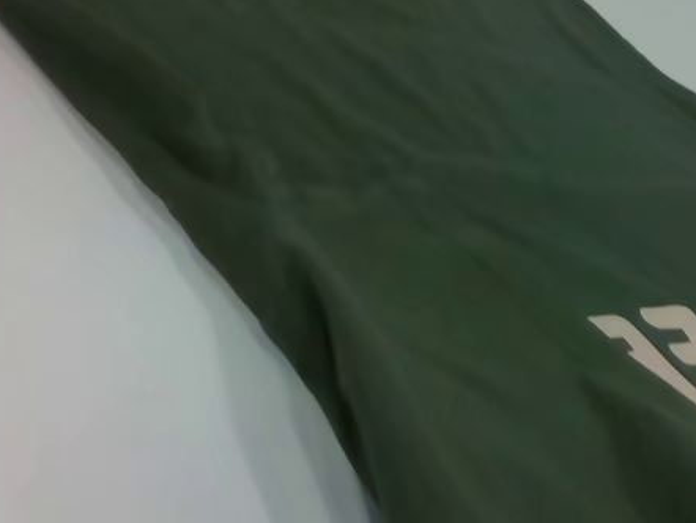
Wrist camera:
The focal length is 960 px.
sensor-to-surface at (172, 399) distance ... 25.0 cm
depth of the surface at (148, 389) ... 24.9 cm
more distant: the surface at (375, 359) or the surface at (625, 345) ... The surface at (625, 345)
